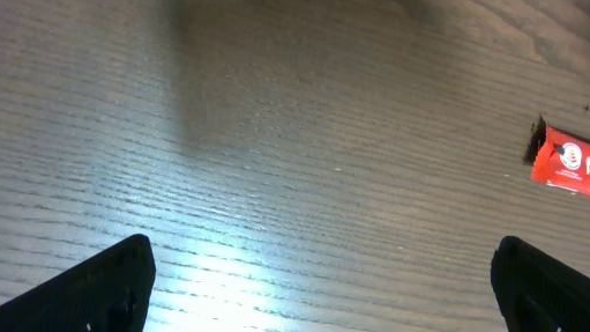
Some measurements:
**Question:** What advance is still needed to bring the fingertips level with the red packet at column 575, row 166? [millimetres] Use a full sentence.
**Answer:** Looking down the gripper's axis, the fingertips are behind the red packet at column 575, row 166 by 119 mm.

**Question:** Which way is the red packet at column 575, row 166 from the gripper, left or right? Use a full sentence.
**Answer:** Relative to the gripper, the red packet at column 575, row 166 is on the right.

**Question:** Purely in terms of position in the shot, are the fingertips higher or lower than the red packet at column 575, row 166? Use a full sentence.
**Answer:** The fingertips are lower in the shot.

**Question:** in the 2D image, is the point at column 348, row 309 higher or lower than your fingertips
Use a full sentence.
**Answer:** The point at column 348, row 309 is lower in the 2D image.

